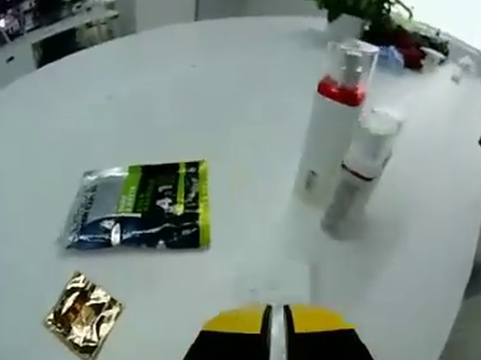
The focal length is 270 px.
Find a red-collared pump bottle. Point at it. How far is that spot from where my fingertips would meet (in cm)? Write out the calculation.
Where the fingertips would meet: at (262, 293), depth ~ 12.4 cm
Red-collared pump bottle: at (339, 97), depth ~ 14.3 cm
Forward = object depth - fingertip depth = 14.3 - 12.4 = 1.9 cm
Right of the fingertips ~ 4.4 cm
Down from the fingertips ~ -10.4 cm
Total distance = sqrt(forward**2 + right**2 + down**2) = sqrt(1.9**2 + 4.4**2 + (-10.4)**2) = 11.5 cm
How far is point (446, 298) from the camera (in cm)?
16.1
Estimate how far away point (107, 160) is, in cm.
19.6
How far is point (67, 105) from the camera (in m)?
0.230
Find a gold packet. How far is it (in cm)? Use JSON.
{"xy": [84, 314], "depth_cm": 13.3}
